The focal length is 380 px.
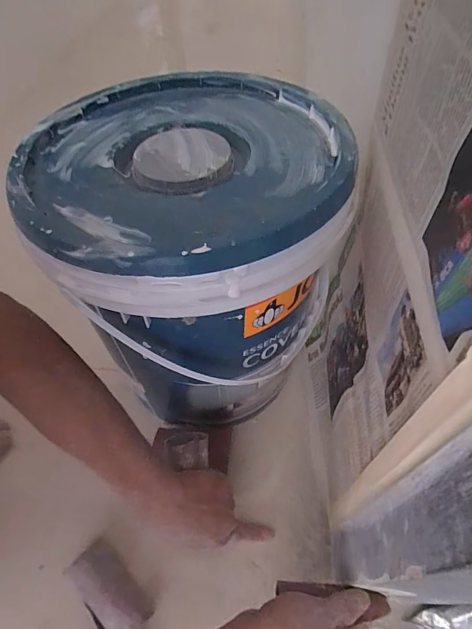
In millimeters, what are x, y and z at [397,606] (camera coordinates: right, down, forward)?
(169, 307, 410)

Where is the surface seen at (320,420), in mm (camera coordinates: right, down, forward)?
(114, 146, 528)

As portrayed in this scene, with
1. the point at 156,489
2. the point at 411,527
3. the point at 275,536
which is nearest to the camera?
the point at 411,527

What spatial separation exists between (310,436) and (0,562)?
42.2 cm

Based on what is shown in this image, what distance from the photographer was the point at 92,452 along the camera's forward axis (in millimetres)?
303

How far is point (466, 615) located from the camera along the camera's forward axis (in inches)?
14.79

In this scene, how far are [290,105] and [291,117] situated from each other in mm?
20

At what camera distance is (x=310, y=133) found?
36.1 centimetres

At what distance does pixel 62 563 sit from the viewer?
1.517ft

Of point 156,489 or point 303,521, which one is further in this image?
point 303,521

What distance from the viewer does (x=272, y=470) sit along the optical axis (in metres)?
0.506

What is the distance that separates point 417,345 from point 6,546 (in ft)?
1.750

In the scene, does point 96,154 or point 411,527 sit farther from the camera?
point 96,154

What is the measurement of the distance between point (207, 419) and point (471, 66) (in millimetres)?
425

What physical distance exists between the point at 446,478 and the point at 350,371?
0.642ft

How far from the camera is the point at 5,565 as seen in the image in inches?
17.63

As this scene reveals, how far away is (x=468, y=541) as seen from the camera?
178 mm

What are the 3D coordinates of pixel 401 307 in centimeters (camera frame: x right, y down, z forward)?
(11.1, -0.5, 26.3)

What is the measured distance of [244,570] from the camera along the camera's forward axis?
443 mm

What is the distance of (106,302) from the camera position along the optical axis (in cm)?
27.6

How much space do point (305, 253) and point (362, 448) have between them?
18.0 cm

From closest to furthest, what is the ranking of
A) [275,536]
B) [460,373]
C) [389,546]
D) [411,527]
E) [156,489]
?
[460,373]
[411,527]
[389,546]
[156,489]
[275,536]

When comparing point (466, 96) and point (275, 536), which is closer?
point (466, 96)
